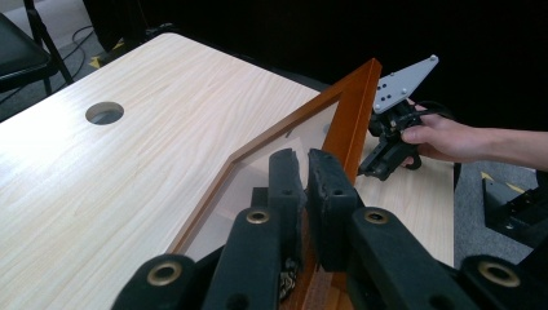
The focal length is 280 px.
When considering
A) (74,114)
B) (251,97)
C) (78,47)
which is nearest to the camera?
(74,114)

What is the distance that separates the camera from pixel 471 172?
5.037 ft

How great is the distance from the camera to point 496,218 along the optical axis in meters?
1.331

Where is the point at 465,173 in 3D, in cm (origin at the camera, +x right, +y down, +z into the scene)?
(104.5, 10.1, 151.8)

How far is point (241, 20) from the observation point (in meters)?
0.992

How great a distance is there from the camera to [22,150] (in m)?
0.342

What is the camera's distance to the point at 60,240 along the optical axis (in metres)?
0.286

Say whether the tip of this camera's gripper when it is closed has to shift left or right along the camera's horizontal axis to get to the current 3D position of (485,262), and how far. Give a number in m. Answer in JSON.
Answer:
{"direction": "right", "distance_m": 0.034}

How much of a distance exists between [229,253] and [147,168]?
337 millimetres

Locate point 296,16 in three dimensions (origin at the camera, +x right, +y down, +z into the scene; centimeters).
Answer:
(7.0, -43.1, 86.7)

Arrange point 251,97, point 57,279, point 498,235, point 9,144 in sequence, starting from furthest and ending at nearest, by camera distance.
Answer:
point 498,235 → point 251,97 → point 9,144 → point 57,279

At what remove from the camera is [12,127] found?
0.360 m

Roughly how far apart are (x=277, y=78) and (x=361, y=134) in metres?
0.425

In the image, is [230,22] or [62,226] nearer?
[62,226]

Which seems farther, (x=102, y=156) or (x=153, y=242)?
(x=102, y=156)

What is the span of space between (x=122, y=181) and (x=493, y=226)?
5.220 ft

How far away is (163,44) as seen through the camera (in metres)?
0.536

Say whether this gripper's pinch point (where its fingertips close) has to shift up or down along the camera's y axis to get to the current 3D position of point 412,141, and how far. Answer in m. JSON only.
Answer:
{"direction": "up", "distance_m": 0.024}

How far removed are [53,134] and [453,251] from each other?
0.546 m

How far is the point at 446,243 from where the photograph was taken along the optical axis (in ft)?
1.220

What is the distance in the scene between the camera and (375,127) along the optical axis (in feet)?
1.275

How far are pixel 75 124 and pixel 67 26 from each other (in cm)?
162.0

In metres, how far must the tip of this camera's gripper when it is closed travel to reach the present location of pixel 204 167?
0.283

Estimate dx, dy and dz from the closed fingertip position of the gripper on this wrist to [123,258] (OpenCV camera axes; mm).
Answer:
(-164, 99, 173)

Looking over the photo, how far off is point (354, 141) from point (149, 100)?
393 millimetres

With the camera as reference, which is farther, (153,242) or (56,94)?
(56,94)

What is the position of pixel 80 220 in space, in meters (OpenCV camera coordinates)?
(-0.211, 0.071, 0.303)
